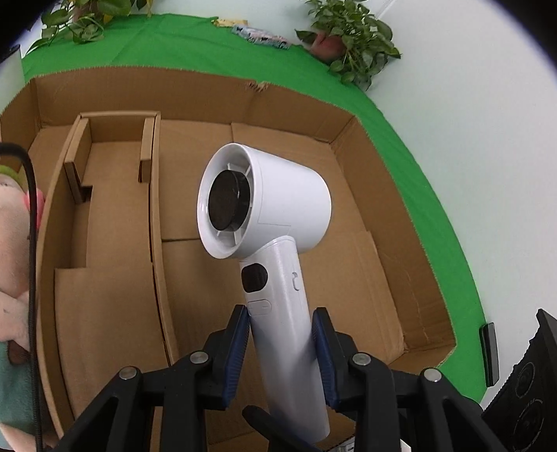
point 144,64 depth estimate - 31.4 centimetres.
point 297,232 depth value - 11.2 centimetres.
farther object (point 239,443 | point 419,113) - Point 419,113.
sensor-to-point 250,224 distance - 9.6 centimetres.
front-most of point 141,359, point 316,283 - Point 141,359.
point-to-point distance point 316,283–point 141,359 - 17.4 centimetres.
Distance (point 144,64, point 239,443) - 54.4 centimetres.
